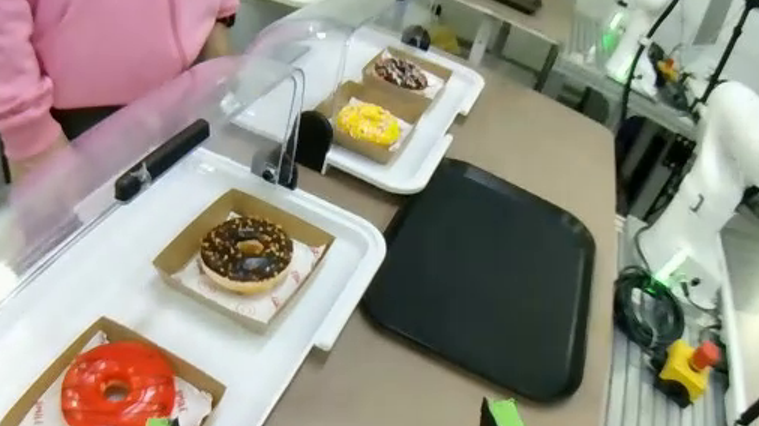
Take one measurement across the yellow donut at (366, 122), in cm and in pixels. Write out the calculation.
Real size ≈ 9.2 cm
Edge pixels: (337, 115), (400, 130)
Size in the image = √((400 - 337)² + (130 - 115)²) = 65 px
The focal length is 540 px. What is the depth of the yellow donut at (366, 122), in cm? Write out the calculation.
Distance from the camera = focal length × real size / size in the image = 540 × 9.2 / 65 = 76.4 cm
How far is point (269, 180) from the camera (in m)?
0.620
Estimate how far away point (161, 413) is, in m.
0.403
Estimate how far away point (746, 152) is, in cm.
65.4
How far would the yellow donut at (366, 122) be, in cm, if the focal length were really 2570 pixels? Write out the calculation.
Distance from the camera = focal length × real size / size in the image = 2570 × 9.2 / 65 = 363.8 cm
